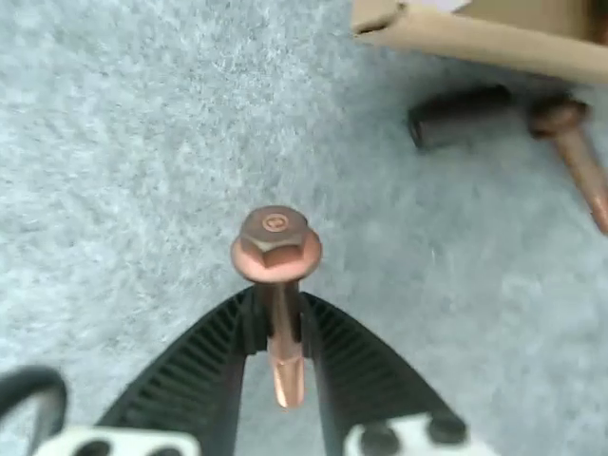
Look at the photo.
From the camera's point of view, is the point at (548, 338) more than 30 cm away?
No.
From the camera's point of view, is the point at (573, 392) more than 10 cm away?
Yes.
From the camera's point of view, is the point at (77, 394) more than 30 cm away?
No.
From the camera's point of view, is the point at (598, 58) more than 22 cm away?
No.
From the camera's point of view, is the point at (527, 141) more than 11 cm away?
Yes.
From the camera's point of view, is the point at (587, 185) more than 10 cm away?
Yes.
